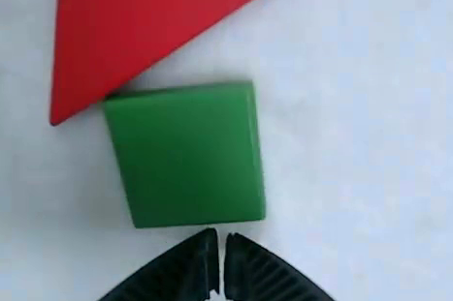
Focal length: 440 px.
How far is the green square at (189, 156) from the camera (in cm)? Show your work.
True span ≈ 3.4 cm
Opposite edges: (118, 163), (259, 150)
Span in pixels = √((259 − 118)² + (163 − 150)²) = 142 px
Depth = focal length × true span ÷ span in pixels = 440 × 3.4 ÷ 142 = 10.5 cm
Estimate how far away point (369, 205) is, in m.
0.12
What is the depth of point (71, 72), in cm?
10.1
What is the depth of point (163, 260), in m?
0.11
